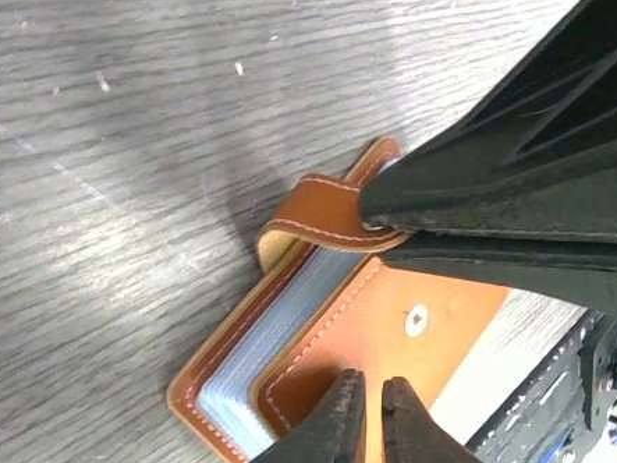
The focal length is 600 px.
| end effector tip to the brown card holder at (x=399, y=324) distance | 0.019 metres |
